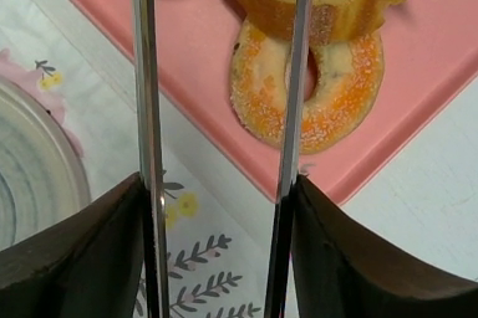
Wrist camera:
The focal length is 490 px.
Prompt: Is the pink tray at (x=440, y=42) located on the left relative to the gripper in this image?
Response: no

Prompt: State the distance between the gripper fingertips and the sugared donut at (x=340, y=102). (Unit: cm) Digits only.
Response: 13.2

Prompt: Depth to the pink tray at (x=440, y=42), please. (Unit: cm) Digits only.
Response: 29.6

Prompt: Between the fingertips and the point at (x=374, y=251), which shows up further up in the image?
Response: the fingertips

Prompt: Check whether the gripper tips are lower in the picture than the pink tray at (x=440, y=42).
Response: yes

